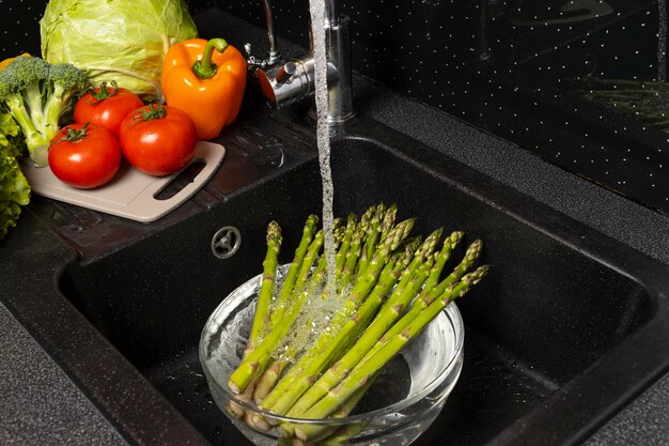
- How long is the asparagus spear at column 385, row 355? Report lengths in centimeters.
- 19.8 centimetres
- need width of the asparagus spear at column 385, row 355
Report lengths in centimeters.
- 1.2 centimetres
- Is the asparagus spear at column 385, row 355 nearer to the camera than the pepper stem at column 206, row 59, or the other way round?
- the asparagus spear
